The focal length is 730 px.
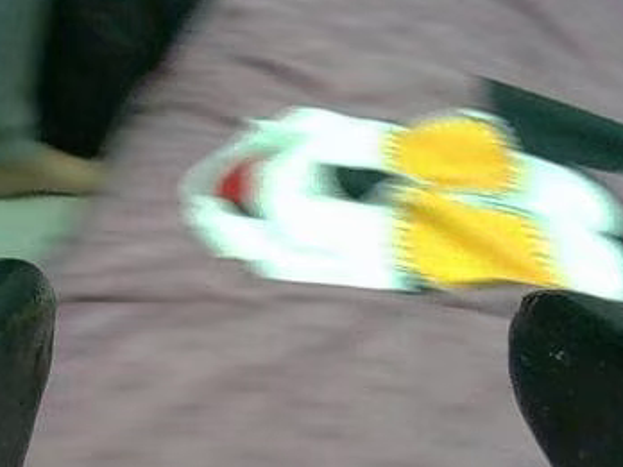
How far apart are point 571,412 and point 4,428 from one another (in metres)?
0.066

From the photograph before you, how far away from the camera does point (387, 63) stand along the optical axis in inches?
17.56

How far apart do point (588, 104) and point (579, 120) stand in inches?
1.88

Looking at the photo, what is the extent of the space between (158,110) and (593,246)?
239mm

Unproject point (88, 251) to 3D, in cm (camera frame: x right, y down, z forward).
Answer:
(-9.2, 0.7, 29.2)

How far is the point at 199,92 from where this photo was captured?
1.370 ft

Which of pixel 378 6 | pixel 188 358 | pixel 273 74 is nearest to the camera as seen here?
pixel 188 358

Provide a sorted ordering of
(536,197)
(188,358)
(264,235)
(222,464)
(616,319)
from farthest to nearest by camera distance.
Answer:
(536,197), (264,235), (188,358), (222,464), (616,319)

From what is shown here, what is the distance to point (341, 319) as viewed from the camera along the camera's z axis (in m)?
0.236

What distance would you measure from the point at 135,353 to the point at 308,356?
5.3 centimetres

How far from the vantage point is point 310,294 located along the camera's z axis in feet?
0.832

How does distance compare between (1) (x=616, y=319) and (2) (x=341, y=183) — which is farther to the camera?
(2) (x=341, y=183)

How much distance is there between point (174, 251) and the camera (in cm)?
28.6

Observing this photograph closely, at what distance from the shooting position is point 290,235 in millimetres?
296

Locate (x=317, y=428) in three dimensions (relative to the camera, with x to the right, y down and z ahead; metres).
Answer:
(0.001, 0.052, 0.194)

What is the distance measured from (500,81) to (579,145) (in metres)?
0.086

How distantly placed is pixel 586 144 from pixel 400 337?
20.3cm

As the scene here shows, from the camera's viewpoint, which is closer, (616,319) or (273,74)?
(616,319)

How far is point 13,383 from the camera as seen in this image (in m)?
0.082

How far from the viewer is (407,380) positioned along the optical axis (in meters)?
0.210

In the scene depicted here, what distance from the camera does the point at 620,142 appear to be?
37.7 centimetres

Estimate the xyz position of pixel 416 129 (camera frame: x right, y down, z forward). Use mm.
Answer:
(52, -53, 385)

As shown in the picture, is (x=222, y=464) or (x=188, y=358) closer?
(x=222, y=464)
